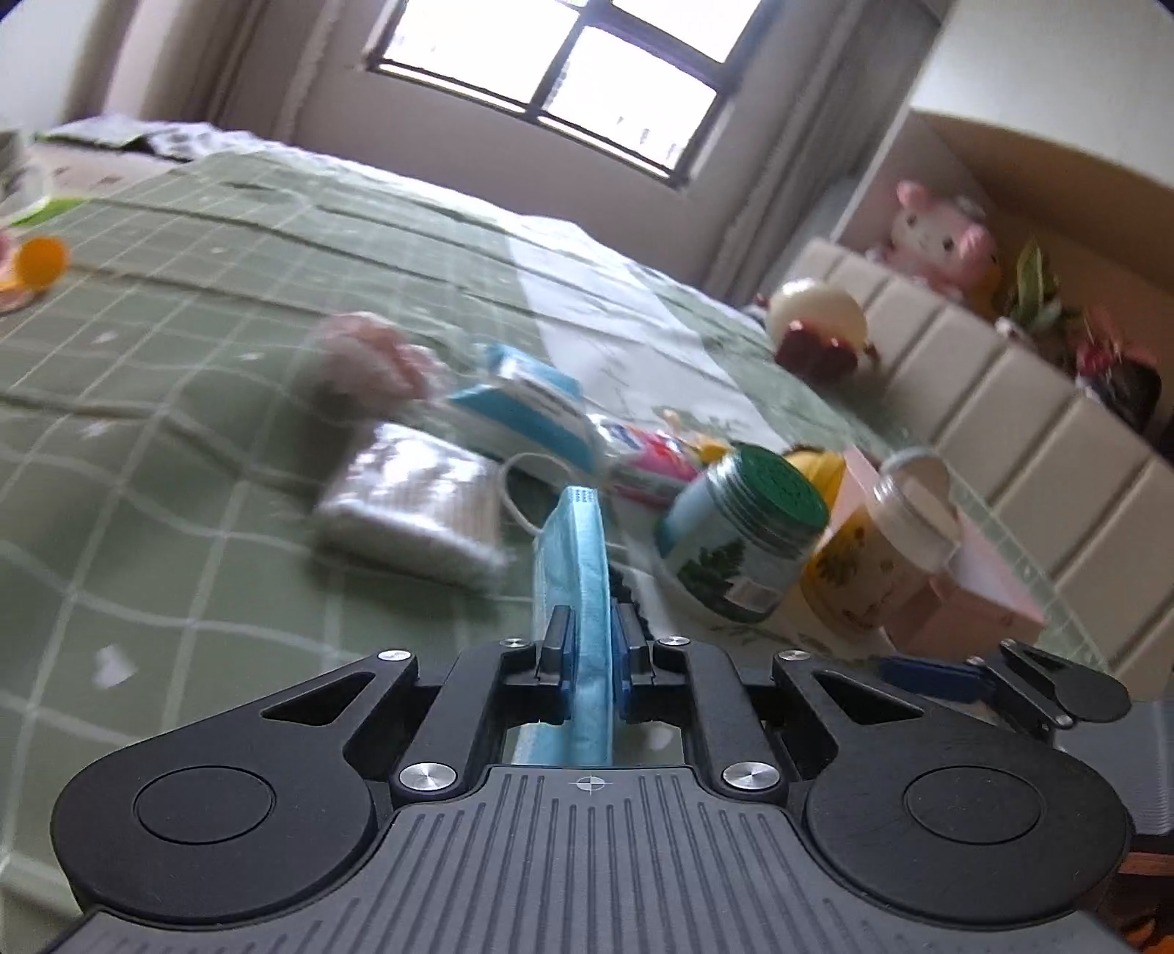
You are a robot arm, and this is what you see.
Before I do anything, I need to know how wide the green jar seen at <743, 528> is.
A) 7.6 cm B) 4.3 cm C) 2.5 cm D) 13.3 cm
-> A
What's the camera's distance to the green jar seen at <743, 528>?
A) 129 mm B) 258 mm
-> B
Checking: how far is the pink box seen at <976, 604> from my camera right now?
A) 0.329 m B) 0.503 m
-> A
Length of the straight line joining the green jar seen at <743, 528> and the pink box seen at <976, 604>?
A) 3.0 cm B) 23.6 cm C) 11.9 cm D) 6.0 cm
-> B
